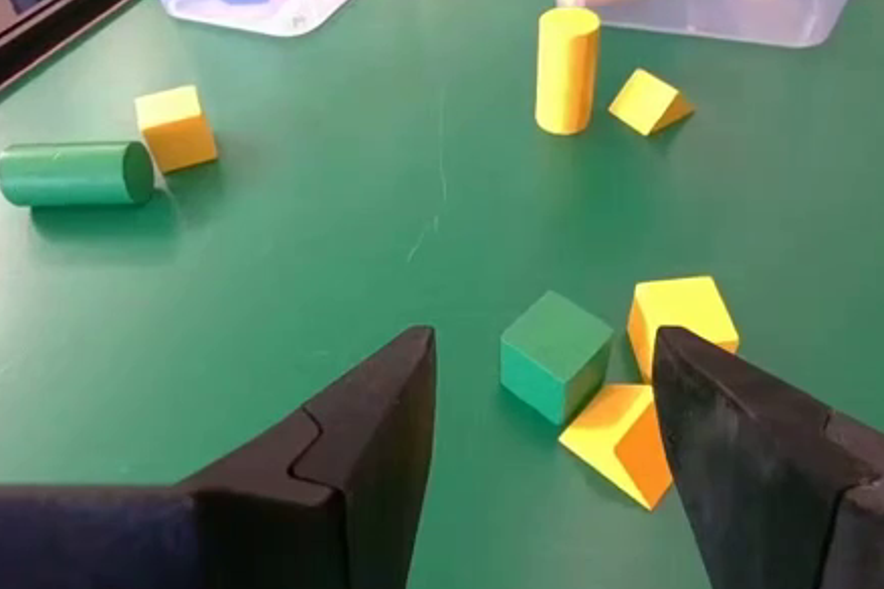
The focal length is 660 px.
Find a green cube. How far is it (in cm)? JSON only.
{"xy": [554, 356], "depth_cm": 22.5}
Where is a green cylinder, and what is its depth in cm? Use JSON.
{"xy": [73, 174], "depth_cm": 31.2}
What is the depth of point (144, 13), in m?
0.473
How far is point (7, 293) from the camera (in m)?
0.291
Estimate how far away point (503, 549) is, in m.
0.211
